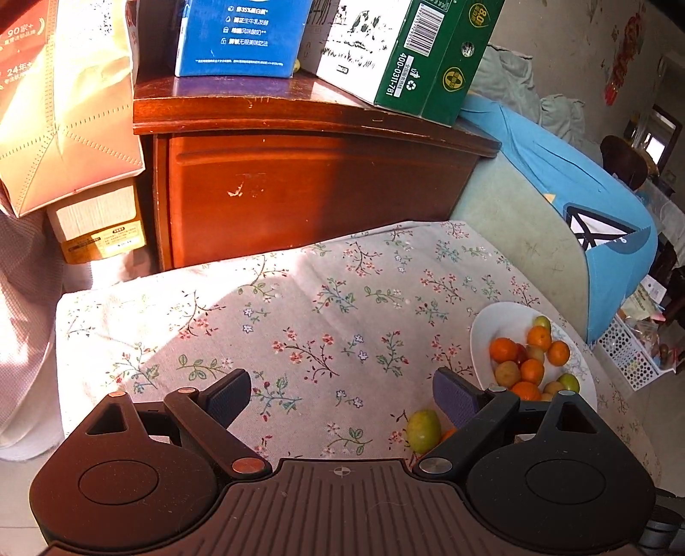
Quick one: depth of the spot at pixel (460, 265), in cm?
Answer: 43 centimeters
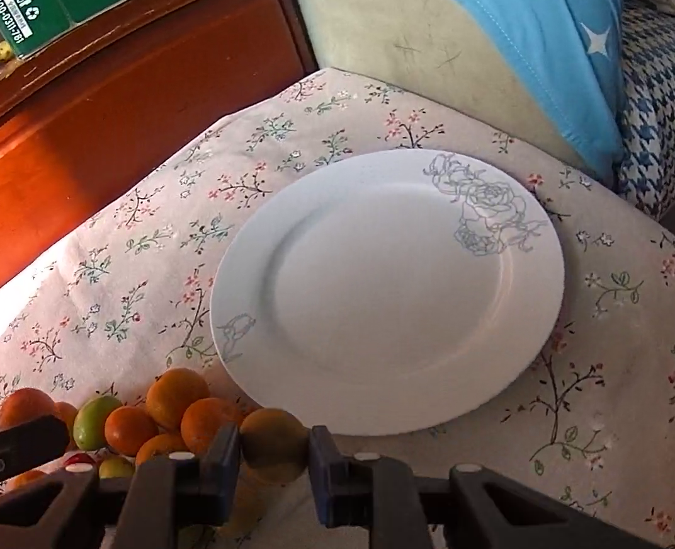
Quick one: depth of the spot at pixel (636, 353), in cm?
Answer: 20 centimeters
